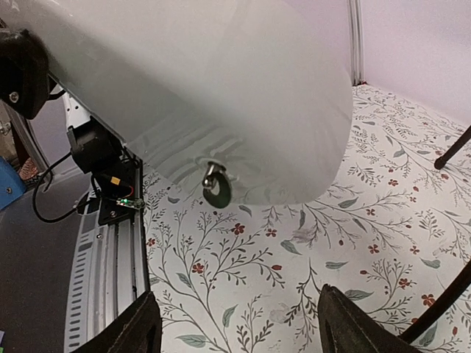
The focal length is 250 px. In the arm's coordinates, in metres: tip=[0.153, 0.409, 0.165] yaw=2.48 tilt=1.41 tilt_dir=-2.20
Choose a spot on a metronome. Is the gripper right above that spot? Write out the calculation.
Metronome: pixel (221, 95)
Spot straight below the gripper: below the picture
Error right in the picture: about 0.009 m
Error up in the picture: about 0.029 m
Picture right, in the arm's axes = (cos(yaw), sin(yaw)) = (cos(2.48), sin(2.48)) = (-0.789, 0.614)
Picture up, in the arm's axes = (-sin(yaw), cos(yaw)) = (-0.614, -0.789)
Move = error right * picture right + error up * picture up = 0.009 * (-0.789, 0.614) + 0.029 * (-0.614, -0.789) = (-0.025, -0.017) m
Goal = tip + move = (0.153, 0.409) + (-0.025, -0.017) = (0.128, 0.392) m
Distance to move = sqrt((-0.025)^2 + (-0.017)^2) = 0.030 m
Lined up (within 0.02 m)? 0.030 >= 0.02, so no
